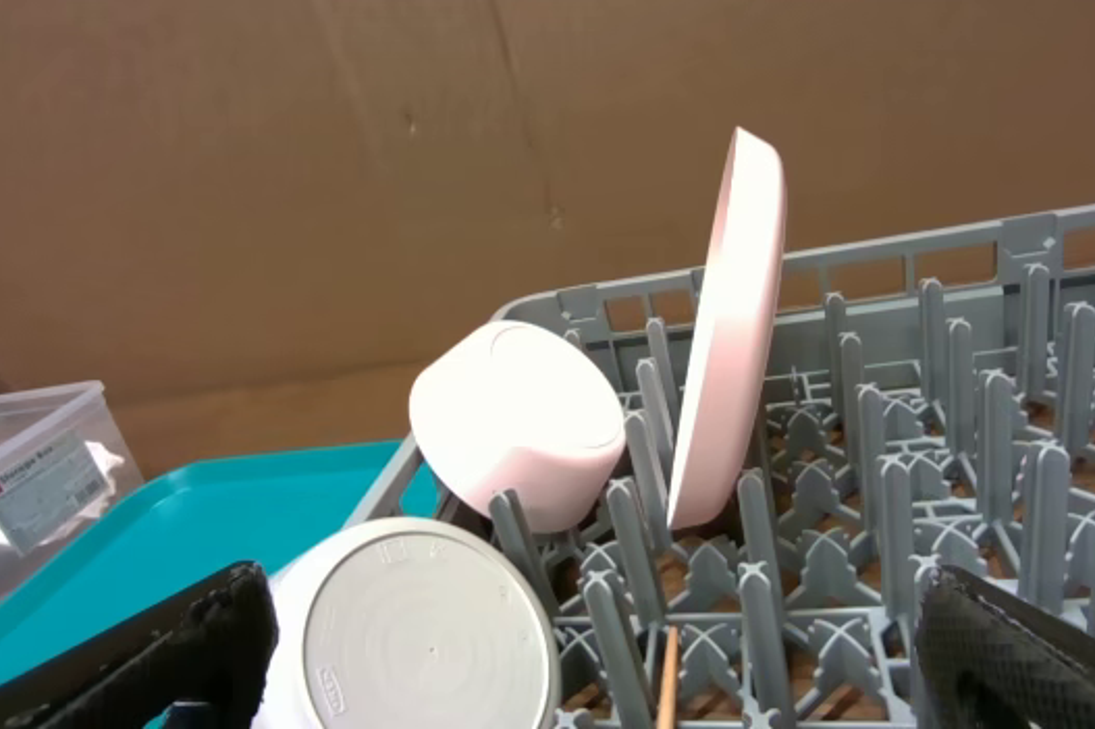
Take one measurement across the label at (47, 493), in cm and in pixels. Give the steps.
Physical size ≈ 5.6 cm
Edge pixels: (24, 459), (65, 521)
Size in pixels = √((65 − 24)² + (521 − 459)²) = 74 px
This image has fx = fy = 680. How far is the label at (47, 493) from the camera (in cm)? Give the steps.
Depth = focal length × physical size ÷ size in pixels = 680 × 5.6 ÷ 74 = 51.5 cm
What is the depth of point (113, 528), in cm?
51.4
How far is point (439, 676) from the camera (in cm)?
20.3
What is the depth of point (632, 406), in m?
0.489
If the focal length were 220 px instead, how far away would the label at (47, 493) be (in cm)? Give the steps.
Depth = focal length × physical size ÷ size in pixels = 220 × 5.6 ÷ 74 = 16.6 cm
